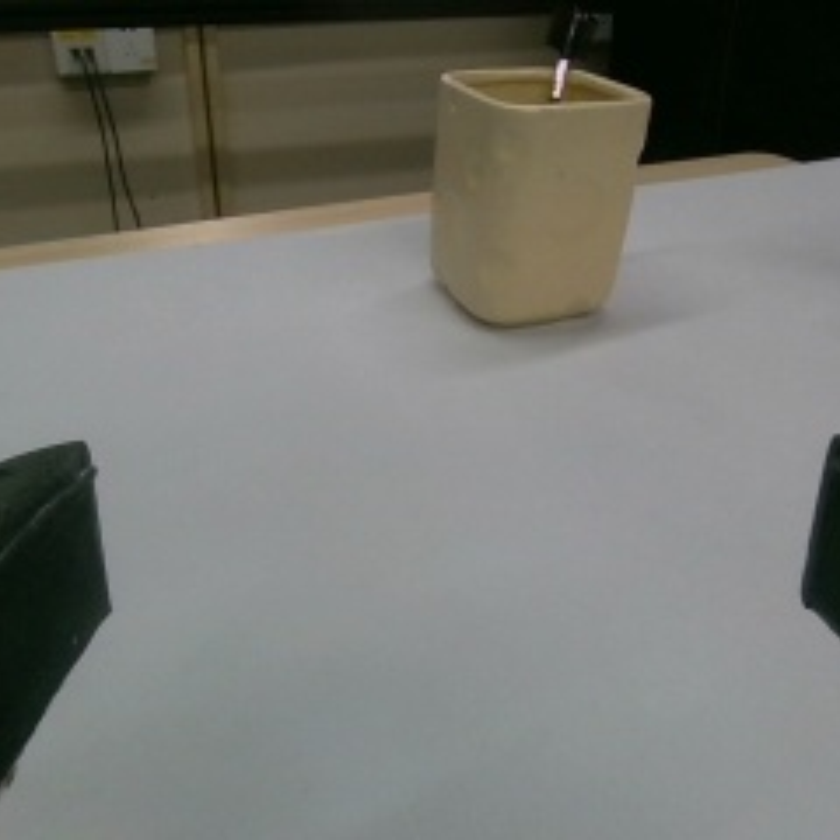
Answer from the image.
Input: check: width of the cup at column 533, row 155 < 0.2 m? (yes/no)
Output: Yes.
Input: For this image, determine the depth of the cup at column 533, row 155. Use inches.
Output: ~13.0 in.
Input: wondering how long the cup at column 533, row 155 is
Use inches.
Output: ~5.3 in.
